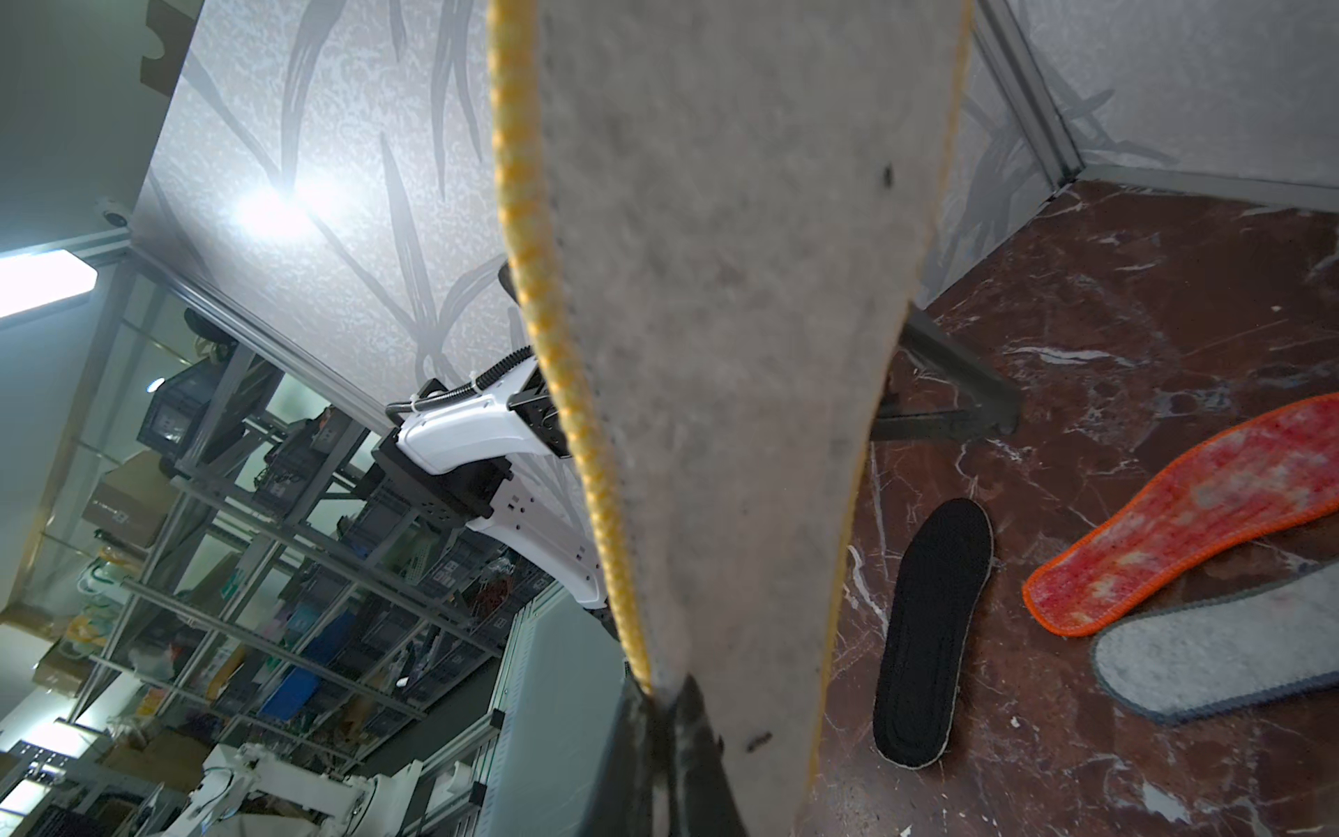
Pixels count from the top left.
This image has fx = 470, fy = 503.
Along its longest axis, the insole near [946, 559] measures 0.234 m.
